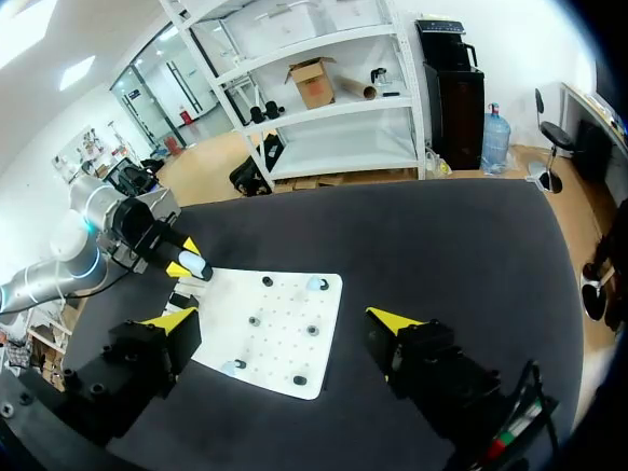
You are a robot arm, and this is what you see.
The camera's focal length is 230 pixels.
Would you say the surface at [358, 190] sits under 3 ft away from the camera? (yes/no)
yes
Who is nearer to the camera, the surface at [476, 215] or the surface at [386, 341]?
The surface at [386, 341] is closer.
Range to the surface at [173, 128] (feet)?
It's 10.9 ft away.
Give the depth of the surface at [326, 180] relative to the camera. Use feet.
Roughly 5.2 ft from the viewpoint.
